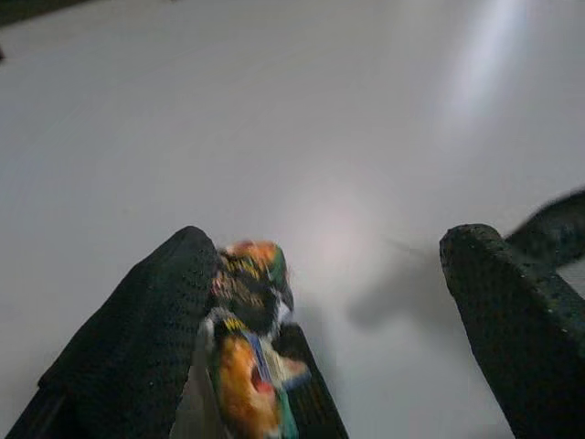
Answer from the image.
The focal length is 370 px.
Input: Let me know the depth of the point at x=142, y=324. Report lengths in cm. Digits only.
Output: 6.4
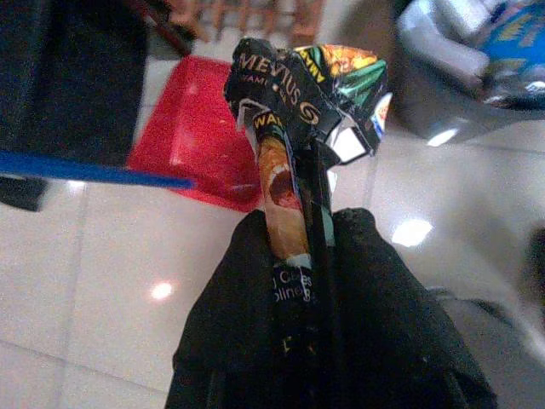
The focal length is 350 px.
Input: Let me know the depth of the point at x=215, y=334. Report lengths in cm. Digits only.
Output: 6.0
